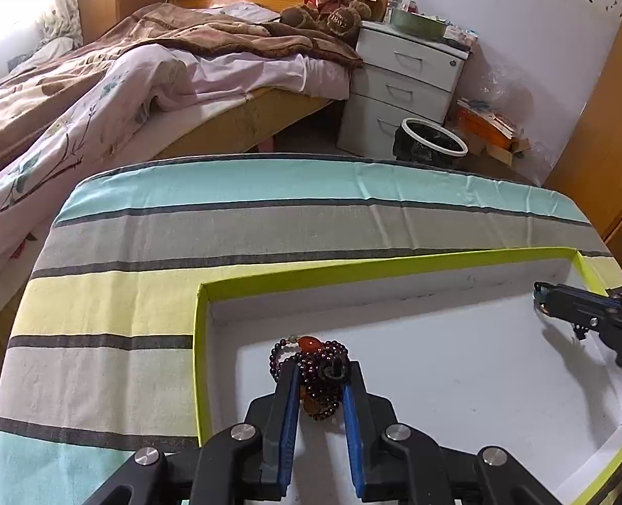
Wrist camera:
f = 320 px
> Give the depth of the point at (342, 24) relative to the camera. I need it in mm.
approximately 930 millimetres
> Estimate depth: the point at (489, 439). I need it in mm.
approximately 121 millimetres
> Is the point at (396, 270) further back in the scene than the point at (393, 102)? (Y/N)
N
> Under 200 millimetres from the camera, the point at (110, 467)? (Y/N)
Y
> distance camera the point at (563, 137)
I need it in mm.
approximately 1129 millimetres
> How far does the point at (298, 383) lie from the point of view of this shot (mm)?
approximately 108 millimetres
